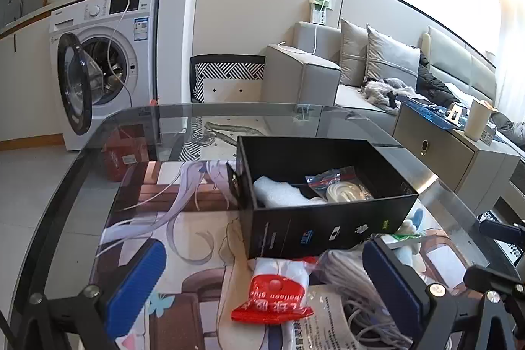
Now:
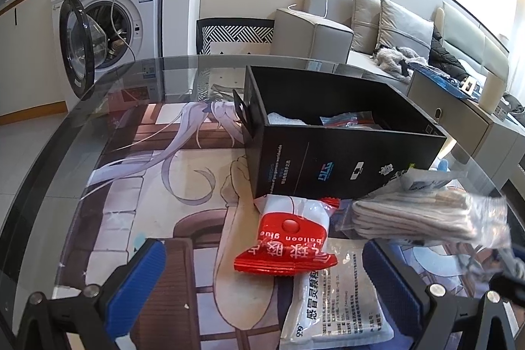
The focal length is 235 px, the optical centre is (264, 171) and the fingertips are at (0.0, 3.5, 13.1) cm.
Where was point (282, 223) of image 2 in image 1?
[268, 283]
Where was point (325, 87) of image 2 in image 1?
[309, 149]
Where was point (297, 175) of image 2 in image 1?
[282, 241]
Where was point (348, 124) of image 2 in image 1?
[331, 182]
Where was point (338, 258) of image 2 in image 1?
[314, 307]
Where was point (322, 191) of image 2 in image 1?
[304, 251]
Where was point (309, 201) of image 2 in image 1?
[291, 263]
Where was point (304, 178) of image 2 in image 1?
[289, 242]
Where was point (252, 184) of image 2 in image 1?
[246, 246]
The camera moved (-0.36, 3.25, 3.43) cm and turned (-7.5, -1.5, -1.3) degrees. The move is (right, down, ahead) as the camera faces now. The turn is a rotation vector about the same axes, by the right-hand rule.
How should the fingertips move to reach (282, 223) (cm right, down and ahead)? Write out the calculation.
In image 1: (268, 283)
Lens distortion: too large to triangulate
Depth by eye ≈ 14.6 cm
Right of the camera = (x − centre x) × depth / focal length = (282 − 264) × 14.6 / 235 = 1.1 cm
Down from the camera = (y − centre y) × depth / focal length = (223 − 171) × 14.6 / 235 = 3.2 cm
From the fingertips = (right, down, depth) − fingertips = (1.1, 3.2, 14.6) − (0.0, 3.5, 13.1) = (1.1, -0.3, 1.5) cm
If I closed now, would that point be between the fingertips? no
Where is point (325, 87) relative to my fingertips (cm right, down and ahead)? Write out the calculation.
In image 1: (309, 149)
Lens distortion: too large to triangulate
Depth by eye ≈ 24.7 cm
Right of the camera ≈ 6.8 cm
Down from the camera ≈ -9.5 cm
From the fingertips = (right, down, depth) − fingertips = (6.8, -9.5, 24.7) − (0.0, 3.5, 13.1) = (6.8, -13.0, 11.6) cm
If I closed now, would that point be between the fingertips? no
